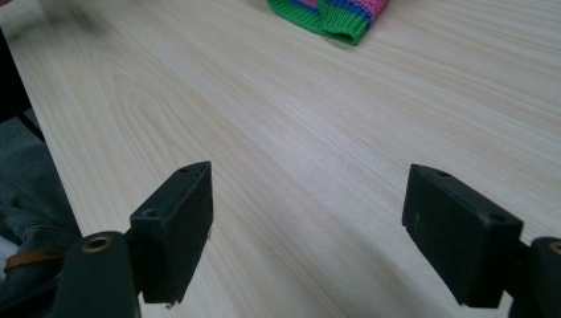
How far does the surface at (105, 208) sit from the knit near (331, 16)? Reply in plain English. It comes to 0.197 m.
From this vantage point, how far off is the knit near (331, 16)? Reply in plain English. Roughly 0.209 m.
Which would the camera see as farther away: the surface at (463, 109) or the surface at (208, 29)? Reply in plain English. I'd go with the surface at (208, 29).
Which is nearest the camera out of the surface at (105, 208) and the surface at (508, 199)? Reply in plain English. The surface at (508, 199) is in front.
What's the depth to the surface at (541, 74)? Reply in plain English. Roughly 0.157 m from the viewpoint.
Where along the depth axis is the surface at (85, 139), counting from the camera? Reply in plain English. That's 0.206 m.
